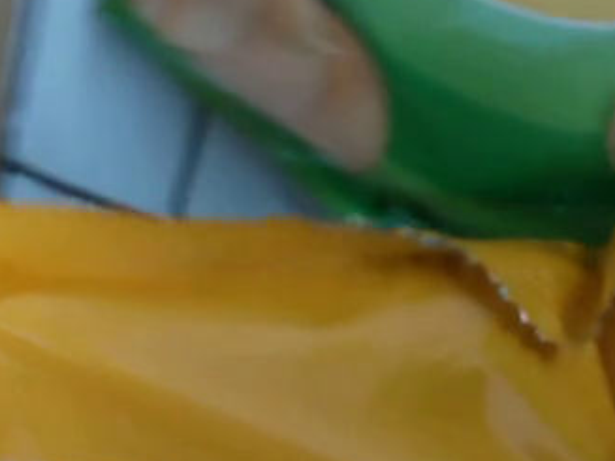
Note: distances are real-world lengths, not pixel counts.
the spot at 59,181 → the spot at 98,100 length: 0.019 metres
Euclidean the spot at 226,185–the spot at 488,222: 0.068 metres
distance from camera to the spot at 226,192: 0.216 metres
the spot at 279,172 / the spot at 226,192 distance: 0.012 metres
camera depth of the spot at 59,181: 0.234 metres
